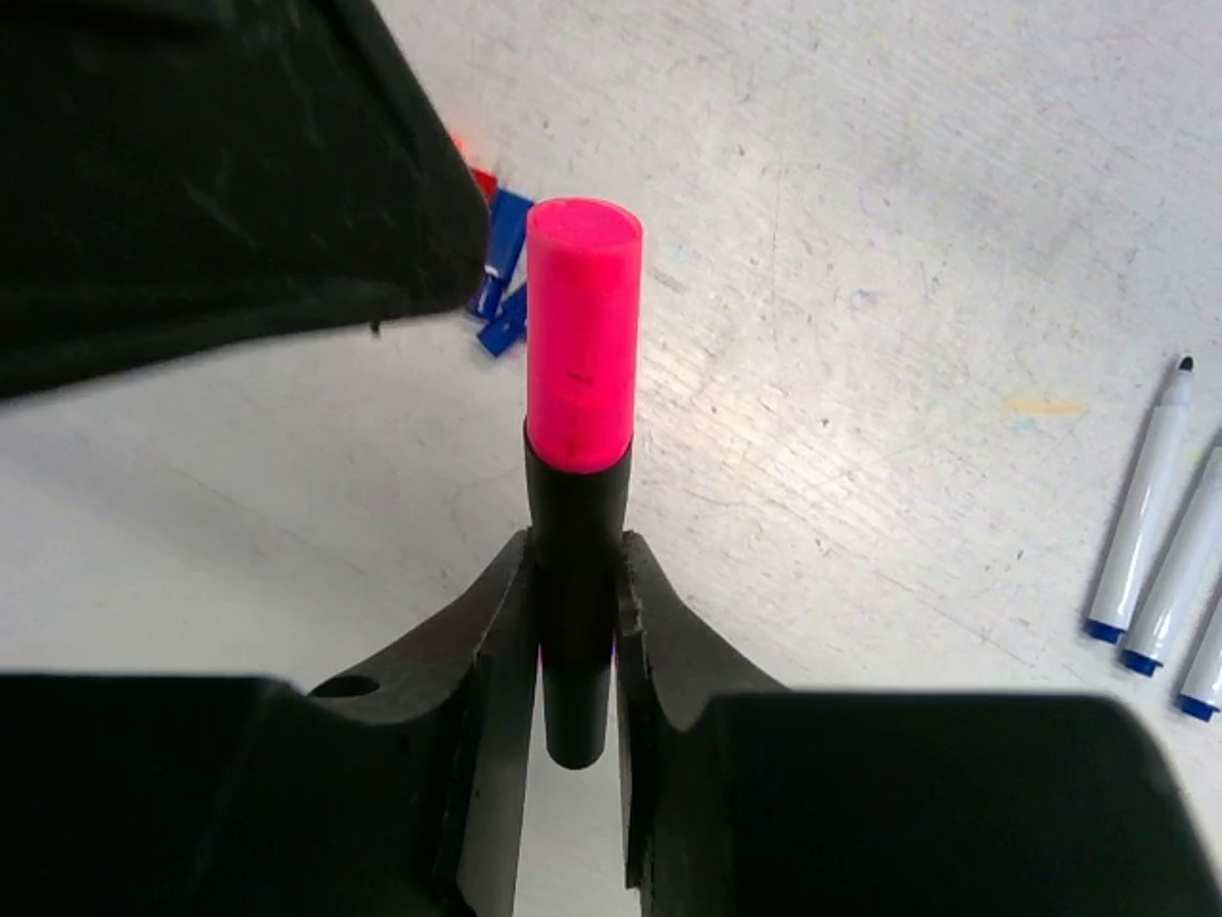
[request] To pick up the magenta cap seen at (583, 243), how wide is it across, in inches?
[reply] 0.6 inches.
